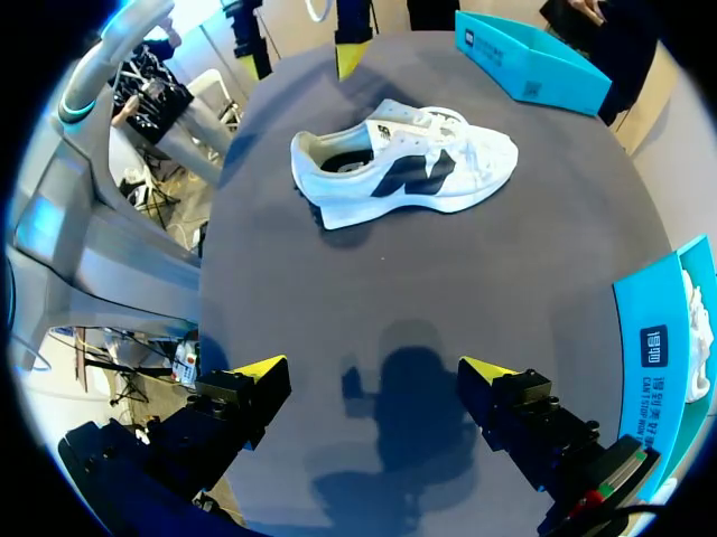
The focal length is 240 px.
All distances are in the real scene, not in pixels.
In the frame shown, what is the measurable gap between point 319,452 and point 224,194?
455 mm

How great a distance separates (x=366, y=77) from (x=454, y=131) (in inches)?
15.10

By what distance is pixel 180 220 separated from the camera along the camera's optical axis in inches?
58.26

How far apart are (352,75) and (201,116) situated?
1.166 metres

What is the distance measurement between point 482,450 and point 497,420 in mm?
208

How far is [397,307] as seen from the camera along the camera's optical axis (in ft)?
0.859

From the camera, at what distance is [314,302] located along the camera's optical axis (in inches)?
10.96

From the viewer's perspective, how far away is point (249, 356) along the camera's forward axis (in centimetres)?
27.2

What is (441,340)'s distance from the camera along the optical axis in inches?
9.60

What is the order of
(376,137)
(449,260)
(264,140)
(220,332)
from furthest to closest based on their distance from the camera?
(264,140), (220,332), (449,260), (376,137)

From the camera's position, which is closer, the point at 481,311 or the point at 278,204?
the point at 481,311

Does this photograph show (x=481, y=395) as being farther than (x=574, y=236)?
No

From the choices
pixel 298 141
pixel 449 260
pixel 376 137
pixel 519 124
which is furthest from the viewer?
pixel 519 124

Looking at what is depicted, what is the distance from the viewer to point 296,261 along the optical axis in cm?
29.8

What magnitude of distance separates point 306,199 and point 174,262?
506 mm

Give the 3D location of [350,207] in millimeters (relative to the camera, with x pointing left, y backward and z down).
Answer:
(28, -269, -80)

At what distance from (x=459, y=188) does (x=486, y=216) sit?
0.057 metres

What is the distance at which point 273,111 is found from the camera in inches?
16.69

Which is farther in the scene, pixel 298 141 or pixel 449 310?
pixel 449 310

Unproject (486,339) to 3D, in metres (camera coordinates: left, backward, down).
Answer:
(-0.126, -0.236, 0.072)

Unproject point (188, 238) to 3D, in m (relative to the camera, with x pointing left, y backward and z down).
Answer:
(1.427, -1.386, -0.280)

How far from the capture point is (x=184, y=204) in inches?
60.47

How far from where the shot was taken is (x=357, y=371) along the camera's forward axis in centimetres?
24.9
